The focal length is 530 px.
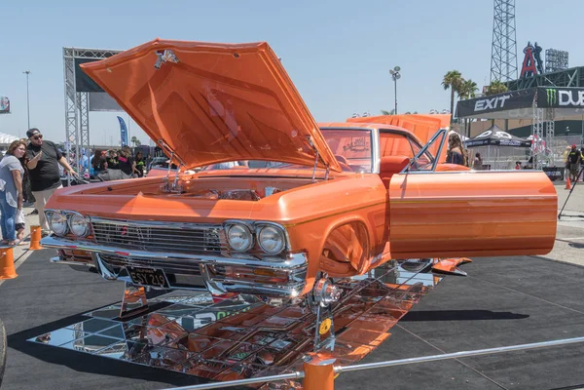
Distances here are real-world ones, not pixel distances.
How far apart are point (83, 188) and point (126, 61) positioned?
1069 millimetres

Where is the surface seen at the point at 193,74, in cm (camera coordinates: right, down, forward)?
(-68, -83, 368)

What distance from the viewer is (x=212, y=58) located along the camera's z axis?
3426 mm

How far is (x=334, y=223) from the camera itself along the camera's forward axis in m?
3.29

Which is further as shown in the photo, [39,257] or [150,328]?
[39,257]

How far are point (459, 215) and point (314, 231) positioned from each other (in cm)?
122

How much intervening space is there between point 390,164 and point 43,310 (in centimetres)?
336

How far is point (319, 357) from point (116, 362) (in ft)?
5.72

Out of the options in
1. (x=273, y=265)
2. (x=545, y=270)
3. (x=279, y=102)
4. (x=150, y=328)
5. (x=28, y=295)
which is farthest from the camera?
(x=545, y=270)

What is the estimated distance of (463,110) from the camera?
2477cm

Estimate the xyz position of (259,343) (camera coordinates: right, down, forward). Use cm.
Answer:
(-23, 106, 380)

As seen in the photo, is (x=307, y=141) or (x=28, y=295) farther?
(x=28, y=295)

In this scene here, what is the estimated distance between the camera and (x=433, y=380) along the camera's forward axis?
3.22 meters

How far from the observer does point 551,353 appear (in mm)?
3664

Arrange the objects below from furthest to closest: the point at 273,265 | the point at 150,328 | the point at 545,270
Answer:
the point at 545,270 > the point at 150,328 > the point at 273,265

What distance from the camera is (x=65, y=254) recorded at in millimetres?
3816

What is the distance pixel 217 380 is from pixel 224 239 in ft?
2.88

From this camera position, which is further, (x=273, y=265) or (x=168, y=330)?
(x=168, y=330)

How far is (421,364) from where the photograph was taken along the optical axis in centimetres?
349

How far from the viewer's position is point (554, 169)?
22.4m

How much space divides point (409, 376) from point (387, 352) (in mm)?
401

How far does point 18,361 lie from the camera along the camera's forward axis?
358 cm

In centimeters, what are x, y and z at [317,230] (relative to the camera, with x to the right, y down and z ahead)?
(15, 21, 314)
